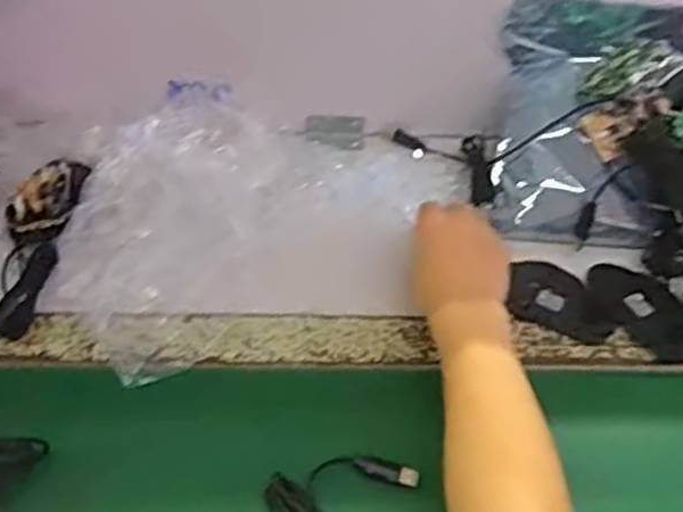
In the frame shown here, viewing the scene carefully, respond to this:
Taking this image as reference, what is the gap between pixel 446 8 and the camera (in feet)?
2.649

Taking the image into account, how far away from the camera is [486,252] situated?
65.0 centimetres

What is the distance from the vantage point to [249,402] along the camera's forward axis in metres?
0.624

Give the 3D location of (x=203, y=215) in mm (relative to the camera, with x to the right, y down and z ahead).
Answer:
(-125, -37, 736)

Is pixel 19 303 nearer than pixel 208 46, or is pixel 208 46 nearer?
pixel 19 303

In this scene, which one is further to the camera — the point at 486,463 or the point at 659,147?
the point at 659,147

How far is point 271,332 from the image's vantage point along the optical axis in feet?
2.203

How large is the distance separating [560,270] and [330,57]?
30.7 cm

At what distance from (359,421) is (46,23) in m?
0.428

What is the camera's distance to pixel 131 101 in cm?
80.6

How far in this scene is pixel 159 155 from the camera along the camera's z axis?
754mm

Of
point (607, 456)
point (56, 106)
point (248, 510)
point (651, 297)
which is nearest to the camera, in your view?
point (248, 510)

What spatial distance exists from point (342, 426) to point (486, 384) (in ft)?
0.450

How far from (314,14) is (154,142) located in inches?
7.72

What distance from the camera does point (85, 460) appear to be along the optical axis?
1.894ft

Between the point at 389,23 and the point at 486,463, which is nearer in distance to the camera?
the point at 486,463

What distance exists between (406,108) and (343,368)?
341 millimetres

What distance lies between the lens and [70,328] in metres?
0.659

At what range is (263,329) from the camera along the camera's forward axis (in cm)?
67.2

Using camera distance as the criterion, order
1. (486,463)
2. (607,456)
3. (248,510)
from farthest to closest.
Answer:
(607,456) → (248,510) → (486,463)

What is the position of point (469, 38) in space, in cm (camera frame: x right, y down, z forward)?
(13.0, -22.1, 83.2)

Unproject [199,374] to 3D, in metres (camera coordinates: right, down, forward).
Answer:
(-0.111, 0.094, 0.638)

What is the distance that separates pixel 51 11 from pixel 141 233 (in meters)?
0.203
